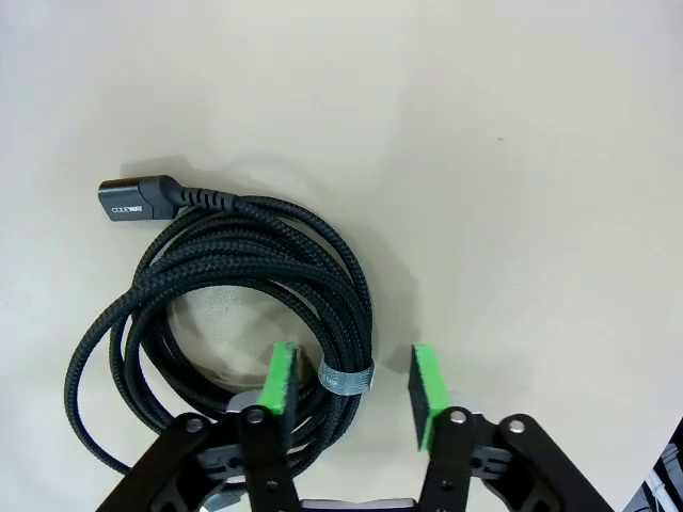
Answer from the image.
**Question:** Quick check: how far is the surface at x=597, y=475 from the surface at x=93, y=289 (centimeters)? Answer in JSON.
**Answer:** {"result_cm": 32.4}

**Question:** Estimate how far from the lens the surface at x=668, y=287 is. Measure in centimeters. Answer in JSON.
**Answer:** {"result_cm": 14.9}

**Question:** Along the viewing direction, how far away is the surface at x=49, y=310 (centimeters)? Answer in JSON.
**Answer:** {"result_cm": 16.0}

